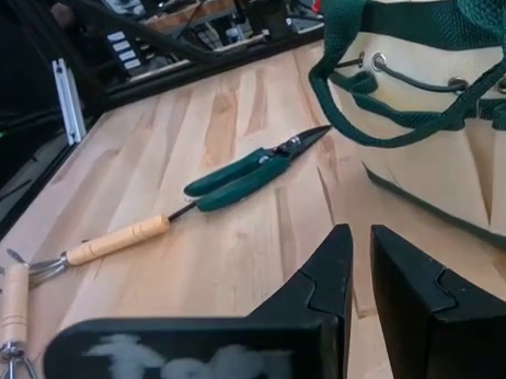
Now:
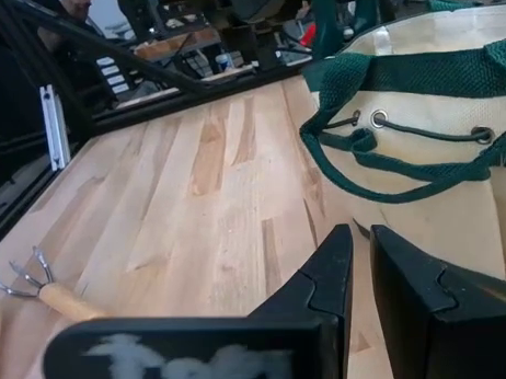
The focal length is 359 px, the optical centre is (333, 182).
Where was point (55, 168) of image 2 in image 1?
[71, 142]
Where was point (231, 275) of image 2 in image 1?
[246, 241]
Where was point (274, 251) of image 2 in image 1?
[288, 218]
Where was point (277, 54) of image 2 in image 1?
[288, 21]
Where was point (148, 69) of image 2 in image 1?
[159, 41]
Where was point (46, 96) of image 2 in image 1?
[59, 70]
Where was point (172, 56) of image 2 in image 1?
[182, 29]
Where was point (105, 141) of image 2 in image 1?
[119, 115]
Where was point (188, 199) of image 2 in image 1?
[202, 169]
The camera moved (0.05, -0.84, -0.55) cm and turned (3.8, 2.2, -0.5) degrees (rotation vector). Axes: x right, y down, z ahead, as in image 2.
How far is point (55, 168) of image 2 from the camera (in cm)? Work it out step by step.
Match in image 1: (71, 142)
Lens distortion: small
Corrected for the turn = (71, 142) rotated by (-3.8, -2.2, 0.5) degrees = (51, 163)
Disparity in y = 163 - 168 = -5 px, too small to triangulate
Estimated depth ≈ 56.8 cm
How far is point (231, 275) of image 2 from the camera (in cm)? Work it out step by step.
Match in image 1: (246, 241)
Lens distortion: small
Corrected for the turn = (246, 241) rotated by (-3.8, -2.2, 0.5) degrees = (229, 266)
Disparity in y = 266 - 275 = -9 px, too small to triangulate
Estimated depth ≈ 29.2 cm
